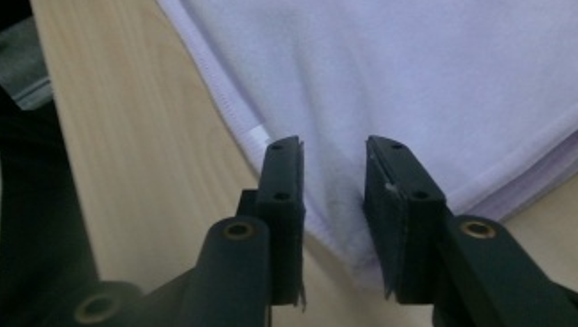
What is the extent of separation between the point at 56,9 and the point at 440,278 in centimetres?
32.7

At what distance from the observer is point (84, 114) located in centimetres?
22.4

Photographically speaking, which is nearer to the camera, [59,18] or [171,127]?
[171,127]

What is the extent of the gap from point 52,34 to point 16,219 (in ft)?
0.430

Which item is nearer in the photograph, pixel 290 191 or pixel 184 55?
pixel 290 191

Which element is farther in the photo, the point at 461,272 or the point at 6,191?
the point at 6,191

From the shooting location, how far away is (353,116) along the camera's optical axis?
16.3 centimetres

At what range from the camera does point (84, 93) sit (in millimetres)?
233

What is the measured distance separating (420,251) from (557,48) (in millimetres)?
124

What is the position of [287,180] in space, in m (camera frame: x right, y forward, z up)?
(0.000, 0.083, -0.004)

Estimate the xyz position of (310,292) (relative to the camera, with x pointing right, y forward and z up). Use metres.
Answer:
(0.009, 0.156, -0.051)

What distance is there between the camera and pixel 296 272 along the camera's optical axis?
78 millimetres

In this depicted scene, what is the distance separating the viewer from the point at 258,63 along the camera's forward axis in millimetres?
197

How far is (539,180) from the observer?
0.132 metres

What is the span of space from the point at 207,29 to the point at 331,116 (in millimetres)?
108

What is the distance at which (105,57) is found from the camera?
24.8cm

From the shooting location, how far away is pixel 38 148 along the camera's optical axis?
333 millimetres

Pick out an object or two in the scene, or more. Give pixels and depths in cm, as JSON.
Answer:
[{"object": "towel", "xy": [457, 39], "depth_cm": 16.7}]
